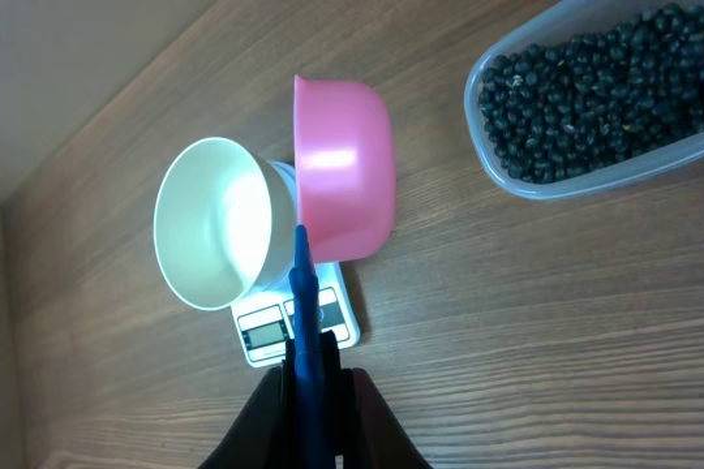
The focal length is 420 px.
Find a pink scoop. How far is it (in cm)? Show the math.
Pixel: (344, 154)
Edges: (339, 82), (351, 259)
Size in the image = sqrt((351 - 339)^2 + (259 - 82)^2) = 177 px
Real size ≈ 6.3 cm
Distance from the camera = focal length * real size / size in the image = 420 * 6.3 / 177 = 14.9 cm
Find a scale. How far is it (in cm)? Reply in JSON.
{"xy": [264, 310], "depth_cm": 47.0}
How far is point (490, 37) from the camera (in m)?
0.362
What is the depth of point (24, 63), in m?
0.586
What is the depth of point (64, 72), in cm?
62.2
